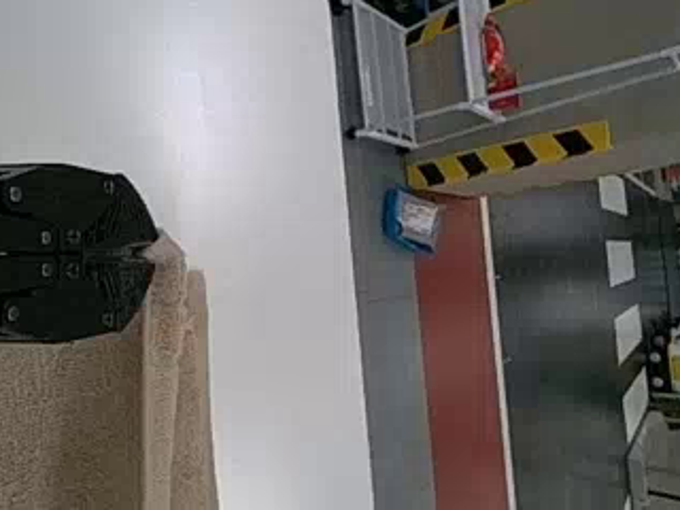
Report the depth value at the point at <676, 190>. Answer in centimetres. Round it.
1205 centimetres

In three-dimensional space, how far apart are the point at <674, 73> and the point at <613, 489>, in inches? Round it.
185 inches

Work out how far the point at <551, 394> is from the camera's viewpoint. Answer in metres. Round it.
3.55 metres

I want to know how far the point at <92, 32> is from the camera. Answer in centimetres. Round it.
26 centimetres

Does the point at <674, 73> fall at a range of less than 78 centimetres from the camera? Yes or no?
No

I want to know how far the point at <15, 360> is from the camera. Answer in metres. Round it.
0.21 metres

